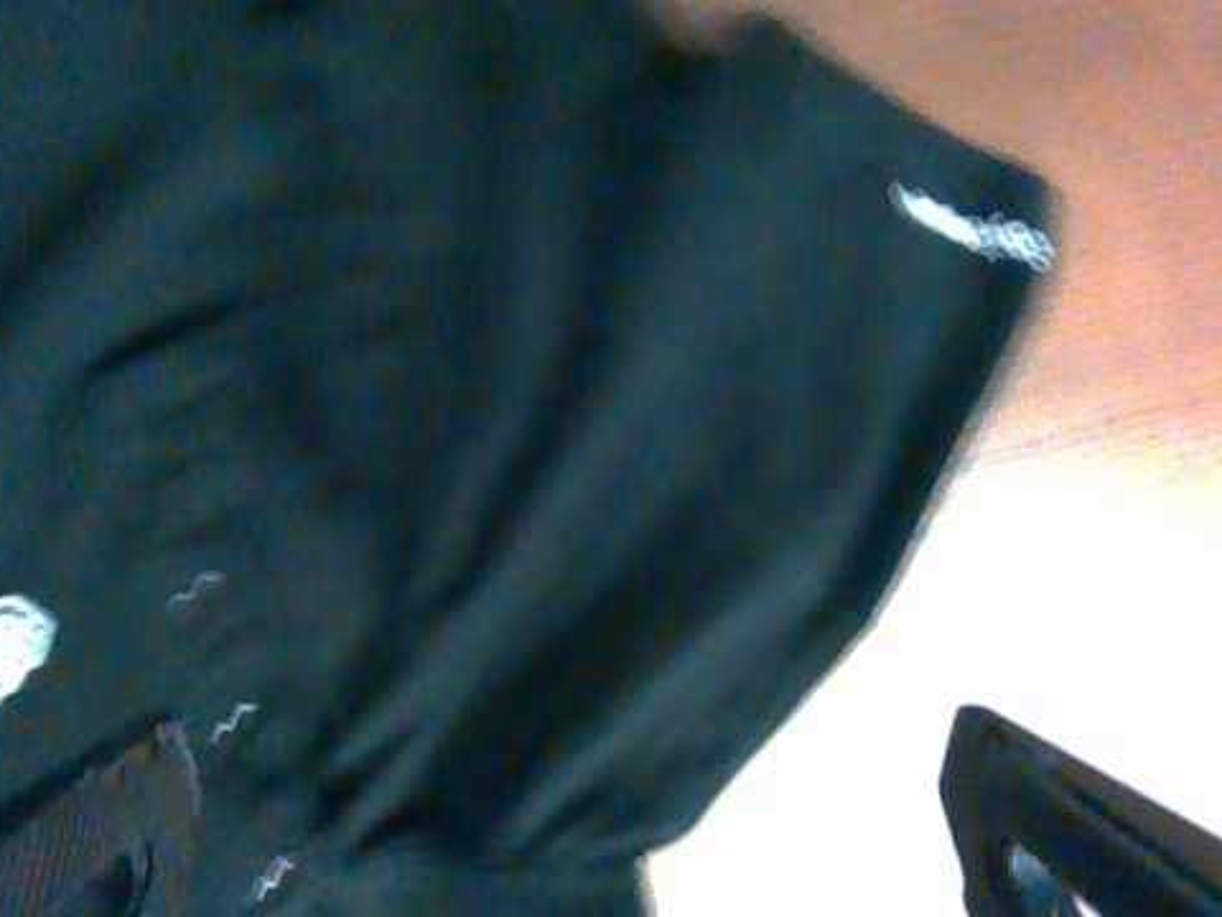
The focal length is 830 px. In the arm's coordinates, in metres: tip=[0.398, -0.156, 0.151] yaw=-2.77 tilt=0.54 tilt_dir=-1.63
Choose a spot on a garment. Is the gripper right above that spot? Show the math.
Garment: pixel (388, 342)
Spot straight below the gripper: (442, 584)
Offset right in the image ≈ -0.018 m
Offset up in the image ≈ 0.073 m
Image right, in the arm's axes = (cos(yaw), sin(yaw)) = (cos(-2.77), sin(-2.77)) = (-0.932, -0.363)
Image up, in the arm's axes = (-sin(yaw), cos(yaw)) = (0.363, -0.932)
Move = offset right * image right + offset up * image up = -0.018 * (-0.932, -0.363) + 0.073 * (0.363, -0.932) = (0.043, -0.062) m
Goal = tip + move = (0.398, -0.156) + (0.043, -0.062) = (0.441, -0.218) m
Distance to move = sqrt(0.043^2 + (-0.062)^2) = 0.075 m
Lined up (within 0.02 m)? 0.075 >= 0.02, so no
